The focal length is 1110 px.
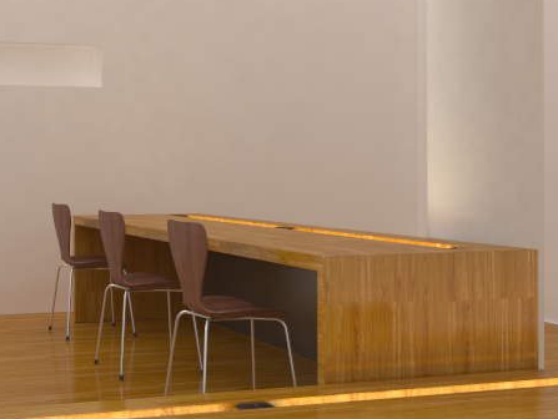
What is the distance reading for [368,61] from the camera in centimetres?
751

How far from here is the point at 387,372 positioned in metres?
3.43

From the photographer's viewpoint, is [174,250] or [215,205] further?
[215,205]

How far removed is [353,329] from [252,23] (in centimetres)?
411

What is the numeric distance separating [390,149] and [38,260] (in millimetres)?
2517

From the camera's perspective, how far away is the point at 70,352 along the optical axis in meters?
5.23

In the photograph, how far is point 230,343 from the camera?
18.2 feet

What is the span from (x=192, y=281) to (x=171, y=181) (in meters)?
3.22

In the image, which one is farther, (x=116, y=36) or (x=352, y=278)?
(x=116, y=36)

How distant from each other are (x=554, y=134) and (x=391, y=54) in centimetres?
158

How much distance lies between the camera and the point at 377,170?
298 inches

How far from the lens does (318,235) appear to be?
439cm

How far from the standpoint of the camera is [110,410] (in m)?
2.92

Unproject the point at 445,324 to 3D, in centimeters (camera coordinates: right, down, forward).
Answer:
(51, 36, 351)

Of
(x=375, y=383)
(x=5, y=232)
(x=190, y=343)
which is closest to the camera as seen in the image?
(x=375, y=383)

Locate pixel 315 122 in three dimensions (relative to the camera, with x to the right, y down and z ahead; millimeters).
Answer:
(236, -575, 7365)

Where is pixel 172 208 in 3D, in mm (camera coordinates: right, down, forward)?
(-672, -4, 6976)

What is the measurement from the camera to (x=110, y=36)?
6.77 meters

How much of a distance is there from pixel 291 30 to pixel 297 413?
4668 millimetres

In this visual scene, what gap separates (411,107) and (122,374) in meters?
3.73

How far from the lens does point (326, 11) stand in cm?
737

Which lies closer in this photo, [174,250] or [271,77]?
[174,250]

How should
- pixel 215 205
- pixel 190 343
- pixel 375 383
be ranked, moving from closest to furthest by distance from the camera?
pixel 375 383 → pixel 190 343 → pixel 215 205
